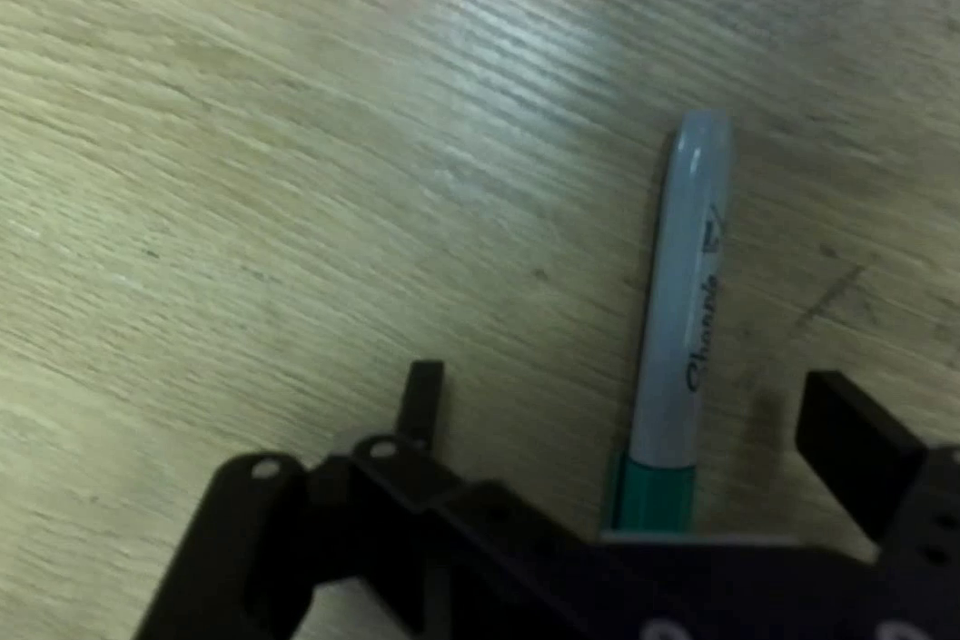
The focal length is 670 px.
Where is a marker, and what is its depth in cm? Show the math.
Position in the image: (680, 309)
Opposite edges: (645, 318), (711, 326)
Apparent span = √((711 − 645)² + (326 − 318)²) = 66 px
Real span ≈ 1.6 cm
Depth = focal length × real span ÷ apparent span = 670 × 1.6 ÷ 66 = 16.2 cm
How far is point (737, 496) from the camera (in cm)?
18.2
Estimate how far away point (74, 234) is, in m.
0.185
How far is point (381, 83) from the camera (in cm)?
17.5
